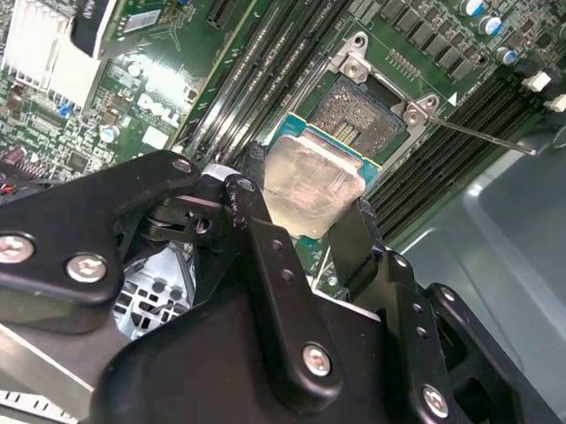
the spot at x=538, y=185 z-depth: 19.7 centimetres
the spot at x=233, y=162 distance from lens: 22.5 centimetres
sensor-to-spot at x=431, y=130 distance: 21.3 centimetres
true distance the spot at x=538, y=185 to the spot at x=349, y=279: 14.4 centimetres
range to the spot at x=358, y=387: 6.9 centimetres
